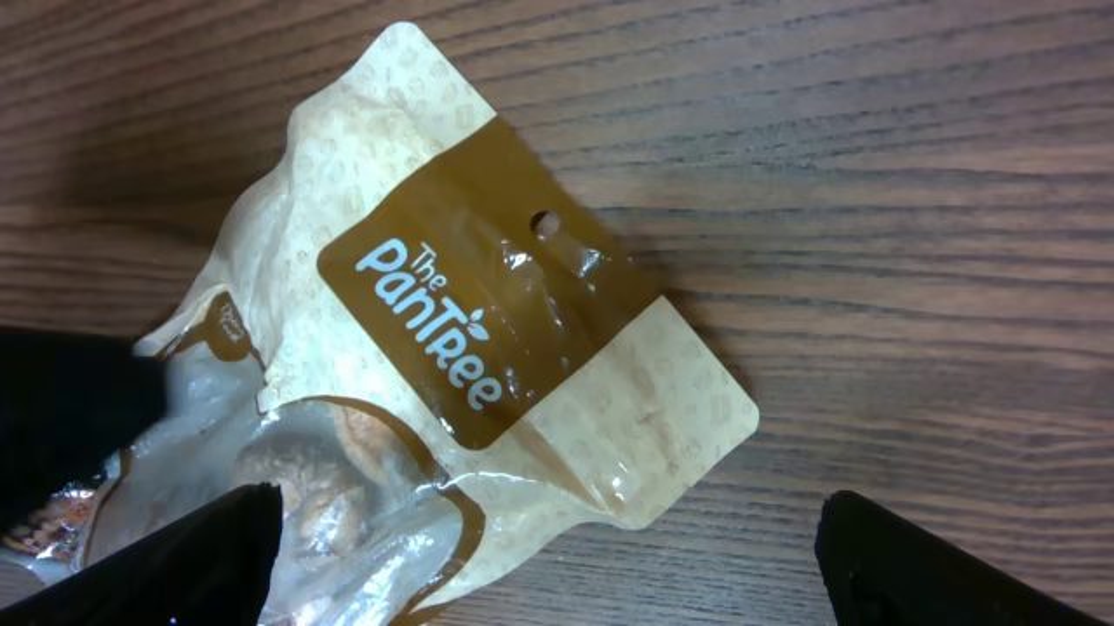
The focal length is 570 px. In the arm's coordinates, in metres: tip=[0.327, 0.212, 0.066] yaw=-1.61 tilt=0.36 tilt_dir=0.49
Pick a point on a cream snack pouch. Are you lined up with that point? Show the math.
Cream snack pouch: at (442, 371)
Spot straight below the gripper: (589, 422)
Gap right in the image: about -0.038 m
Gap up in the image: about 0.013 m
Image right, in the arm's axes = (cos(yaw), sin(yaw)) = (cos(-1.61), sin(-1.61)) = (-0.039, -0.999)
Image up, in the arm's axes = (-sin(yaw), cos(yaw)) = (0.999, -0.039)
Move = gap right * image right + gap up * image up = -0.038 * (-0.039, -0.999) + 0.013 * (0.999, -0.039) = (0.014, 0.037) m
Goal = tip + move = (0.327, 0.212) + (0.014, 0.037) = (0.341, 0.249) m
Length of the move = sqrt(0.014^2 + 0.037^2) = 0.040 m
Lined up (within 0.02 m)? 0.040 >= 0.02, so no
